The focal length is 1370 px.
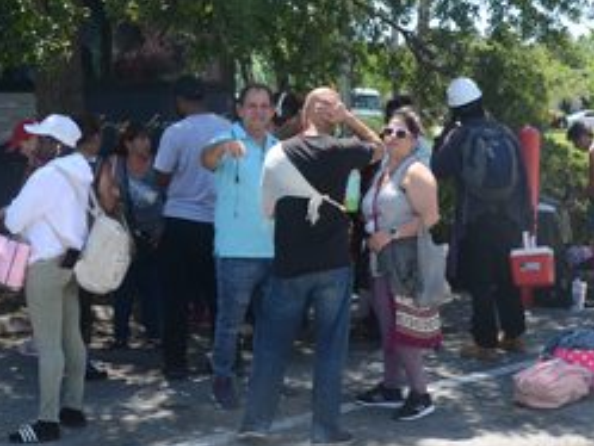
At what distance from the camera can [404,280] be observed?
7403 millimetres

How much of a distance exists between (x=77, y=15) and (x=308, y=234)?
3.59 metres

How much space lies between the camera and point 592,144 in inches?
454

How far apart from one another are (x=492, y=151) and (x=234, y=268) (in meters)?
2.06

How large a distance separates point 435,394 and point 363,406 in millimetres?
584

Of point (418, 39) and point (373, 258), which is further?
point (418, 39)

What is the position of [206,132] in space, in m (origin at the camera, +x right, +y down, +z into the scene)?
(-0.58, -0.58, 8.70)

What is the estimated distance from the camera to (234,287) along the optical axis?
299 inches

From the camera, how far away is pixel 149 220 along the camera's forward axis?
8881mm

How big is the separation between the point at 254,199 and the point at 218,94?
19.7 feet

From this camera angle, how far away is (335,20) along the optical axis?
35.7 ft

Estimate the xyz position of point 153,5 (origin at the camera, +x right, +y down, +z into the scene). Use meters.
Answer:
(-1.06, -1.60, 9.98)

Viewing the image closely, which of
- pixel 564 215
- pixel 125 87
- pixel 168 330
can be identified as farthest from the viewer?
pixel 125 87

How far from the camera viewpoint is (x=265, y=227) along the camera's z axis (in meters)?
7.49

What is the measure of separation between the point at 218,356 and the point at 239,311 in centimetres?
30

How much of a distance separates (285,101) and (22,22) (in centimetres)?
186

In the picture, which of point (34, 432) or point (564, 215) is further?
point (564, 215)

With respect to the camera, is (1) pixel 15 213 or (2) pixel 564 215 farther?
(2) pixel 564 215

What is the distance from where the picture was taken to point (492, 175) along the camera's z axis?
28.4 ft

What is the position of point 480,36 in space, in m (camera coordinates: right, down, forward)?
(1.76, -1.79, 13.13)

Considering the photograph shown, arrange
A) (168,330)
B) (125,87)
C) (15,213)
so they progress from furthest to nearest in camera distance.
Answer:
(125,87) → (168,330) → (15,213)

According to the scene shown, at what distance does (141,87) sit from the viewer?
14702 millimetres

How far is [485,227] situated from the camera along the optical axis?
348 inches
